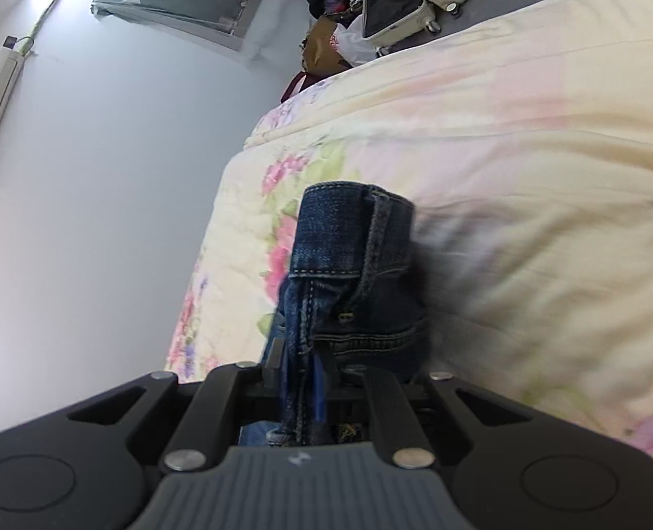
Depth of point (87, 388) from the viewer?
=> 193 centimetres.
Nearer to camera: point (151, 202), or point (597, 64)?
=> Point (597, 64).
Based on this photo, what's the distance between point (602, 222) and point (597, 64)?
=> 14 centimetres.
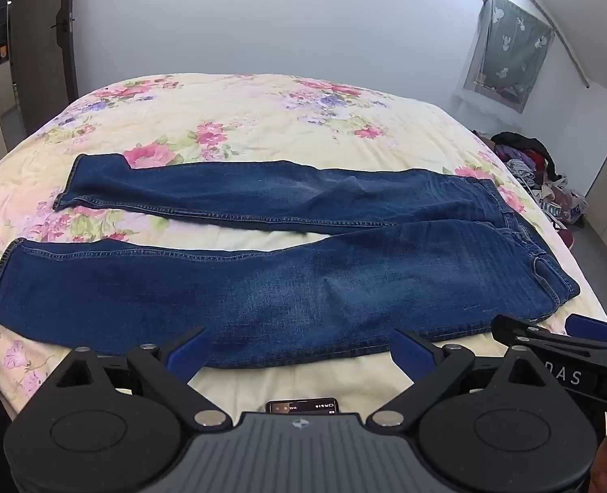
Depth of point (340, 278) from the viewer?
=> 40 centimetres.
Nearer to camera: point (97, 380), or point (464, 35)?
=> Point (97, 380).
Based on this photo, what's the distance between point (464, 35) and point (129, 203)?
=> 264 centimetres.
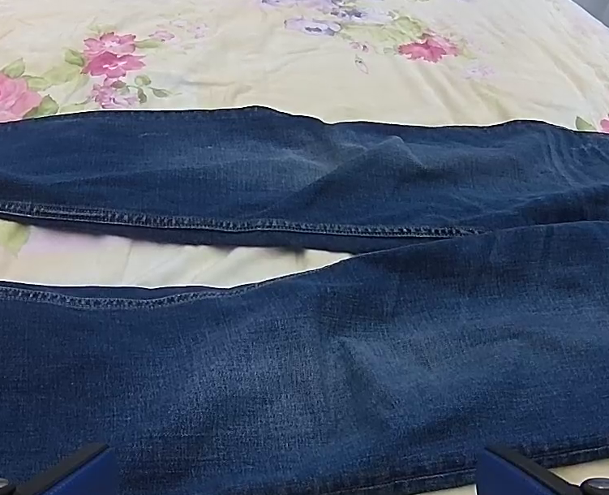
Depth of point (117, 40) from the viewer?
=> 71 centimetres.
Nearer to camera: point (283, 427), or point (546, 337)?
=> Point (283, 427).
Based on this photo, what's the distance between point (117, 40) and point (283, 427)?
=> 57 centimetres.
